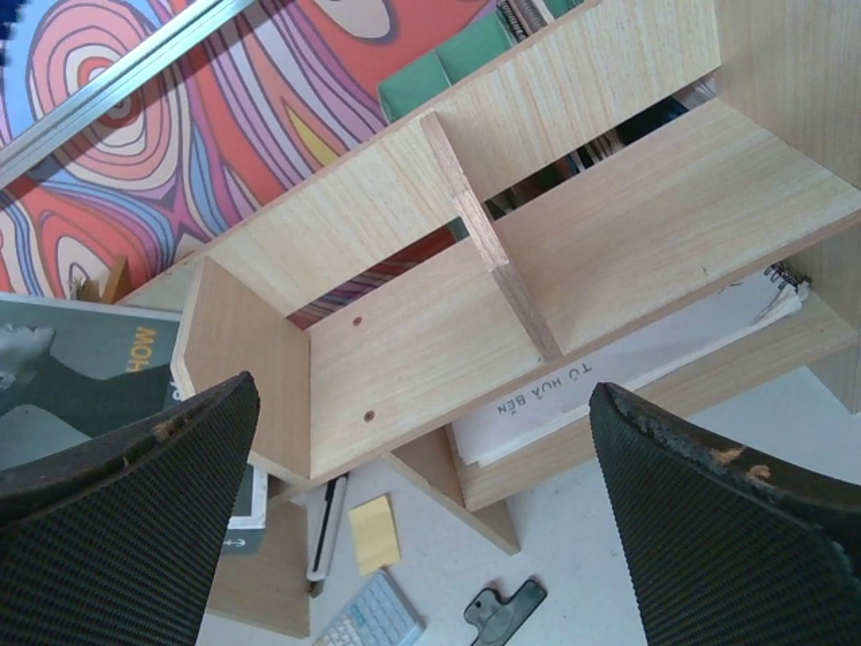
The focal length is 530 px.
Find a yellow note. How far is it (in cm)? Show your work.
Location: (374, 537)
Endpoints: (367, 503), (380, 566)
Size in the image = √((380 - 367)² + (566 - 503)²) = 64 px
Actual size ≈ 7.3 cm
Distance from the camera = focal length × actual size / size in the image = 530 × 7.3 / 64 = 60.5 cm
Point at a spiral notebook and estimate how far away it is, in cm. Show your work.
Location: (521, 417)
Endpoints: (458, 449), (798, 280)
Size in the image = √((798 - 458)² + (449 - 280)²) = 380 px
Actual size ≈ 28.8 cm
Distance from the camera = focal length × actual size / size in the image = 530 × 28.8 / 380 = 40.2 cm
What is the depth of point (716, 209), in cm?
32.5
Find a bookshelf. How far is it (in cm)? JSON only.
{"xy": [745, 185], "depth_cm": 32.5}
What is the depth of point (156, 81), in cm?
62.1
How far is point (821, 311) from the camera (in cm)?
37.8
